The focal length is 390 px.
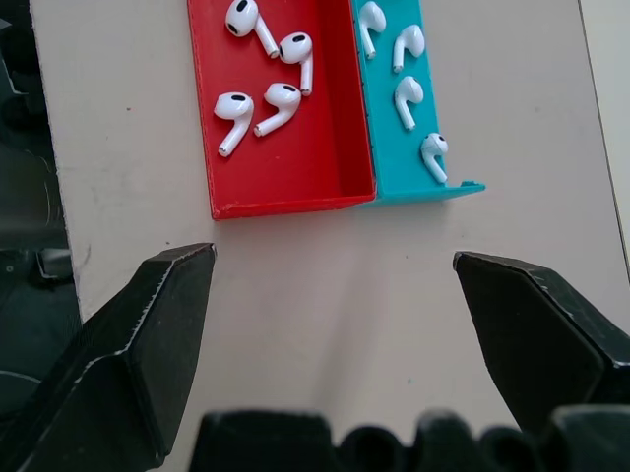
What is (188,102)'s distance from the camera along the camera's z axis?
185 mm

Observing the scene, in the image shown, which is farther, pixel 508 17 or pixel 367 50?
pixel 508 17

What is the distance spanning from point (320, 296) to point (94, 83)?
0.14 metres

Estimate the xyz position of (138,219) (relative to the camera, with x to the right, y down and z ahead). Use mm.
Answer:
(-76, -7, 171)

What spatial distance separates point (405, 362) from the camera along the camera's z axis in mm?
218

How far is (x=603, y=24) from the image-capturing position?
0.33m

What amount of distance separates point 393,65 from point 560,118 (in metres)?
0.16

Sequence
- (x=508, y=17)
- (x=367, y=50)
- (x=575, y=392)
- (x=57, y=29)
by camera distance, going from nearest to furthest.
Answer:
(x=575, y=392) → (x=57, y=29) → (x=367, y=50) → (x=508, y=17)

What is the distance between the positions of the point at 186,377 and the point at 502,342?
0.220 feet

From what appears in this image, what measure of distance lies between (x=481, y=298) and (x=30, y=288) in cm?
86.2

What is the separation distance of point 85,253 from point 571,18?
0.39 meters

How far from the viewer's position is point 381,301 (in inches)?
8.52

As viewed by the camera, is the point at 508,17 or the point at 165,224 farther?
the point at 508,17

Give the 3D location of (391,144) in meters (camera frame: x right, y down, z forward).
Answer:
(0.048, -0.053, 0.225)

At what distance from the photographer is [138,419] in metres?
0.06

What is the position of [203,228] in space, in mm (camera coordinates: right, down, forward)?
(-50, -3, 182)

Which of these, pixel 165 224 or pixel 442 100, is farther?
pixel 442 100

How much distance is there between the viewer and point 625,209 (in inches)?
12.31

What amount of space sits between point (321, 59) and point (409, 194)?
9.0 centimetres

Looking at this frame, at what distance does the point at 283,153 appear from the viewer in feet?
0.65

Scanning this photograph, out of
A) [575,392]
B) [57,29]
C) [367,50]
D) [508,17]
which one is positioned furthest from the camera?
[508,17]

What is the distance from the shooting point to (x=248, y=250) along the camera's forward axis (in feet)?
0.62

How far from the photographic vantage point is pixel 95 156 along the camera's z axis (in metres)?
0.17
